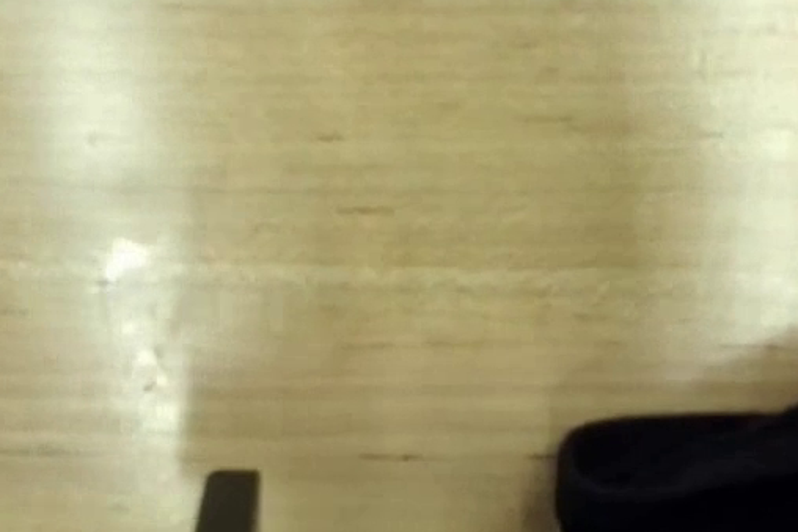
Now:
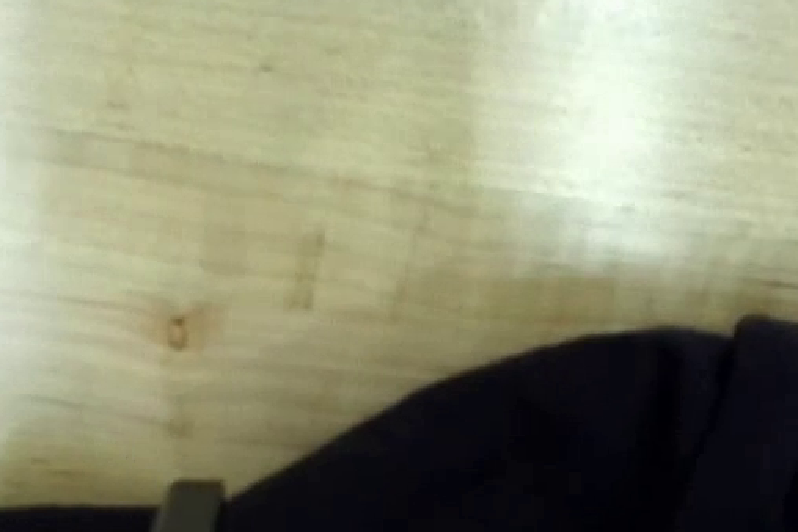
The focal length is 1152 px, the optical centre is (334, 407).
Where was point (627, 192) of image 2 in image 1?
out of view
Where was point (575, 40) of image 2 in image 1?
out of view
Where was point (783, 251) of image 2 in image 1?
out of view
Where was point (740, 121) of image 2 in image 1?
out of view
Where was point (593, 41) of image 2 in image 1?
out of view
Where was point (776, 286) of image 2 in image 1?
out of view
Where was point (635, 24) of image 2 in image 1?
out of view
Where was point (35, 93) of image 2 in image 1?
out of view
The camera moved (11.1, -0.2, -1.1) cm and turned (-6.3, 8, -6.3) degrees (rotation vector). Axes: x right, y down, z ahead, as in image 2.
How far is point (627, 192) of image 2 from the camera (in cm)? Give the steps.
Match in image 1: out of view, so can't triangulate
Depth by eye ≈ 20.5 cm
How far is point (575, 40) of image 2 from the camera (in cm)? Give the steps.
Match in image 1: out of view, so can't triangulate
Depth by eye ≈ 19.7 cm
